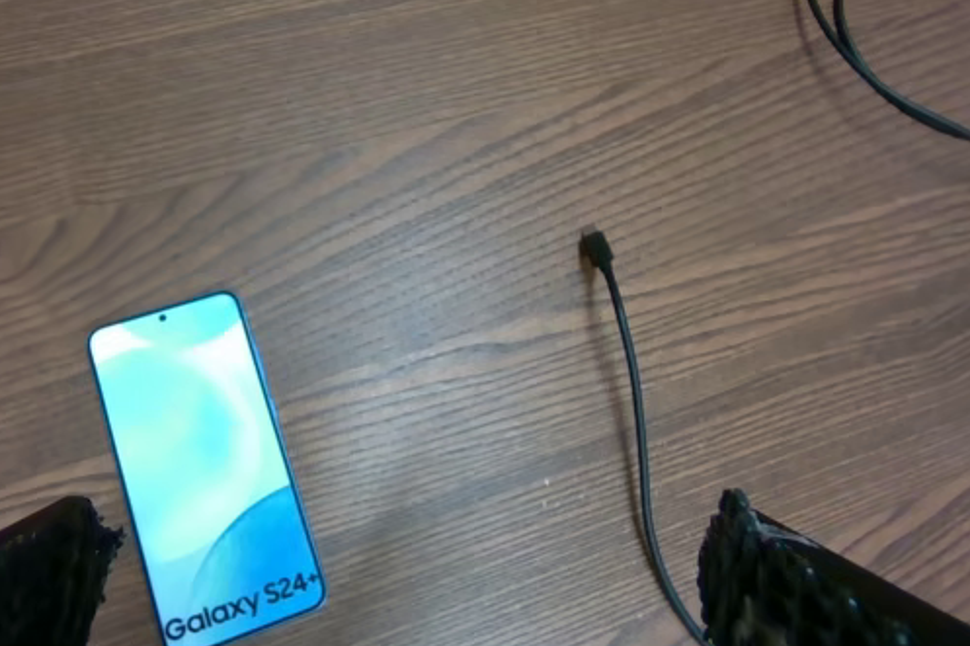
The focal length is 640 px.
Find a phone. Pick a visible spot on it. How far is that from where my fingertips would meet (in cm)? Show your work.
Where the fingertips would meet: pixel (407, 533), depth ≈ 9.5 cm
Phone: pixel (202, 469), depth ≈ 29.4 cm
Ahead = object depth − fingertip depth = 29.4 − 9.5 = 19.9 cm
Right of the fingertips ≈ -9.7 cm
Down from the fingertips ≈ 4.1 cm
Total distance = √(ahead² + right² + down²) = √(19.9² + (-9.7)² + 4.1²) = 22.5 cm
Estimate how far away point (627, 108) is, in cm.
38.0
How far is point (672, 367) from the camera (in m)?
0.348
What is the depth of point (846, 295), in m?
0.373
